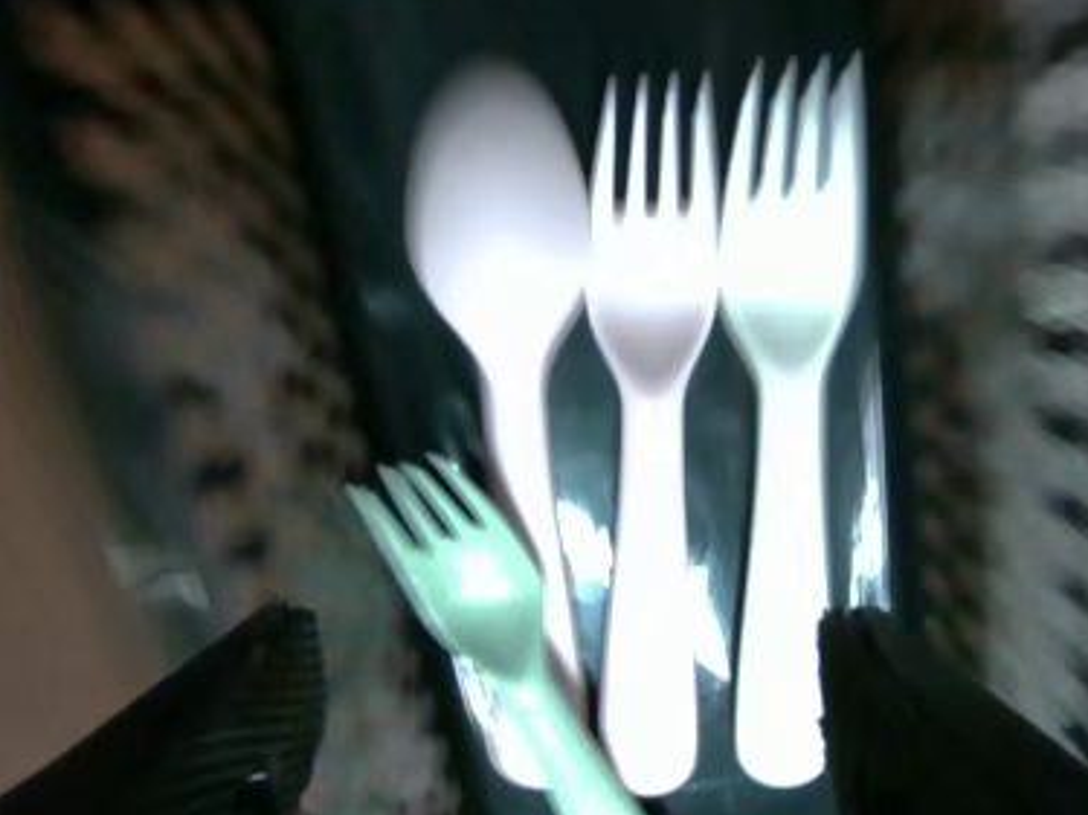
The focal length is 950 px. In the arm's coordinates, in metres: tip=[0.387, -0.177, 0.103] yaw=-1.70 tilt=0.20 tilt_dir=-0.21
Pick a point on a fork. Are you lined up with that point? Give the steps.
Fork: pixel (790, 218)
Where the gripper would land: (548, 356)
Gap right in the image: about 0.048 m
Gap up in the image: about 0.029 m
Image right, in the arm's axes = (cos(yaw), sin(yaw)) = (cos(-1.70), sin(-1.70)) = (-0.129, -0.992)
Image up, in the arm's axes = (-sin(yaw), cos(yaw)) = (0.992, -0.129)
Move = gap right * image right + gap up * image up = 0.048 * (-0.129, -0.992) + 0.029 * (0.992, -0.129) = (0.023, -0.051) m
Goal = tip + move = (0.387, -0.177) + (0.023, -0.051) = (0.410, -0.228) m
Distance to move = sqrt(0.023^2 + (-0.051)^2) = 0.056 m
Lined up (within 0.02 m)? 0.056 >= 0.02, so no
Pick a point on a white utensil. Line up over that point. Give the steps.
White utensil: pixel (654, 245)
Where the gripper would land: (548, 356)
Gap right in the image: about 0.021 m
Gap up in the image: about 0.024 m
Image right, in the arm's axes = (cos(yaw), sin(yaw)) = (cos(-1.70), sin(-1.70)) = (-0.129, -0.992)
Image up, in the arm's axes = (-sin(yaw), cos(yaw)) = (0.992, -0.129)
Move = gap right * image right + gap up * image up = 0.021 * (-0.129, -0.992) + 0.024 * (0.992, -0.129) = (0.021, -0.024) m
Goal = tip + move = (0.387, -0.177) + (0.021, -0.024) = (0.408, -0.201) m
Distance to move = sqrt(0.021^2 + (-0.024)^2) = 0.032 m
Lined up before moving (within 0.02 m)? 0.032 >= 0.02, so no
